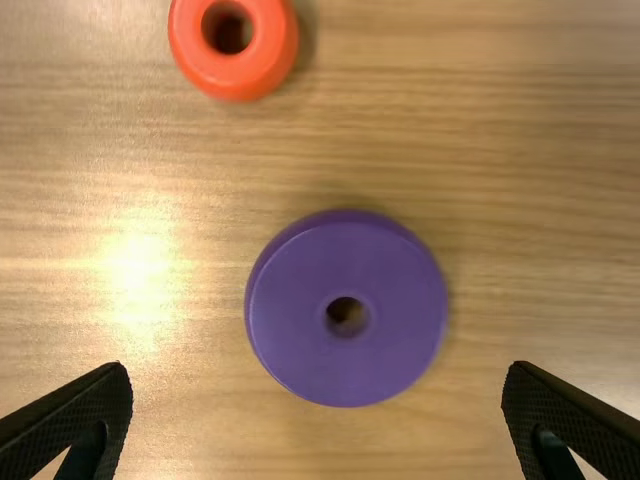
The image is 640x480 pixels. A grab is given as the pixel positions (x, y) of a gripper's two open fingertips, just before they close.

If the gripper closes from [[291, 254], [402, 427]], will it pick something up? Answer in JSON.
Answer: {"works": false, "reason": "finger_hits_object"}

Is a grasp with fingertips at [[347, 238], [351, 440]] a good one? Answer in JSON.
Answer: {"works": false, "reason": "finger_hits_object"}

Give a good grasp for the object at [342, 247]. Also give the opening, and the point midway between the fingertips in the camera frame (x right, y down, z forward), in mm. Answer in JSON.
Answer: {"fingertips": [[233, 315], [456, 286]], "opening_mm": 90, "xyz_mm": [12, 24, 156]}

